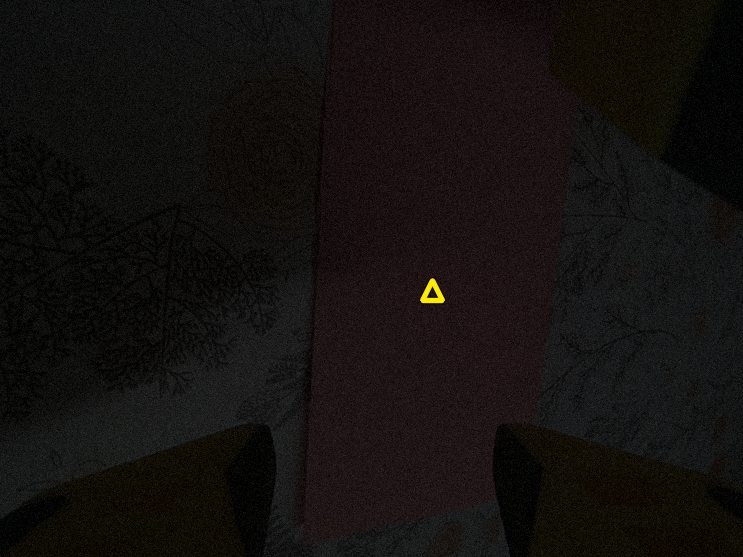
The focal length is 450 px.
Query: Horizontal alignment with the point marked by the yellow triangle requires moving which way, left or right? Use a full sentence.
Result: Compared with the jaws, the point marked by the yellow triangle is off to the right.
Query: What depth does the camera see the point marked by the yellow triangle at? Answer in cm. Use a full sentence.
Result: The estimated depth of the point marked by the yellow triangle from the camera is 15.2 cm.
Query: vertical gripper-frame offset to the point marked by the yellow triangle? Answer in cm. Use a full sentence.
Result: From the hand camera's perspective, the point marked by the yellow triangle is offset from the gripper centerline by 0.2 cm up.
